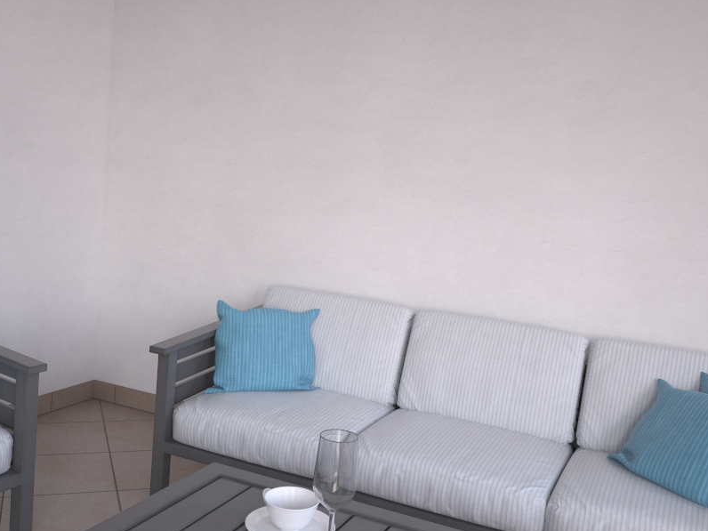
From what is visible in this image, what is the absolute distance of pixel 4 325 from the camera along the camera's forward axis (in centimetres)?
346

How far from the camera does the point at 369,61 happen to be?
3.30m

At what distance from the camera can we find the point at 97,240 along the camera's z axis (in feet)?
12.9

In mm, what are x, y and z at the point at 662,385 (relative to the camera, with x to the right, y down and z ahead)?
(1022, 398, 2649)

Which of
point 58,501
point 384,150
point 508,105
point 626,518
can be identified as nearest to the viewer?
point 626,518

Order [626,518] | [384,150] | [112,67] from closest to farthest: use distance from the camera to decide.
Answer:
[626,518] → [384,150] → [112,67]

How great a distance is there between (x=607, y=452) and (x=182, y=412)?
4.89 feet

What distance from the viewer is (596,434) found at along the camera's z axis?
8.98 ft

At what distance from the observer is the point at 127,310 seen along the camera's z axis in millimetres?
3920

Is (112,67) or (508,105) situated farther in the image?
(112,67)

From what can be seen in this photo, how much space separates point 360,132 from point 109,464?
1.73 meters

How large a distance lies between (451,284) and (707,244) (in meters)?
0.96

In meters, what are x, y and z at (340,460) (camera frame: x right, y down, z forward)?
(-0.03, 0.38, 1.56)

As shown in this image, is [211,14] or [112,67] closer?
[211,14]

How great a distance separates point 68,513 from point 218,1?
2263mm

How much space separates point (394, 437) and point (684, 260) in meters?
1.23

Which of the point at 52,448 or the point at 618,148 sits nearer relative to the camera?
the point at 618,148

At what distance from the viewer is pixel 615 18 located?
2900mm

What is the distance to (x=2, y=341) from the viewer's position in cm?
345

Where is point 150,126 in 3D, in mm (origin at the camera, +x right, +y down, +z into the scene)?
(-982, -670, 3778)

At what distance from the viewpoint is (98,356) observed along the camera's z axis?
4.02 m

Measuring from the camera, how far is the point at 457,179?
319cm

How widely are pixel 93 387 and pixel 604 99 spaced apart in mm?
2813
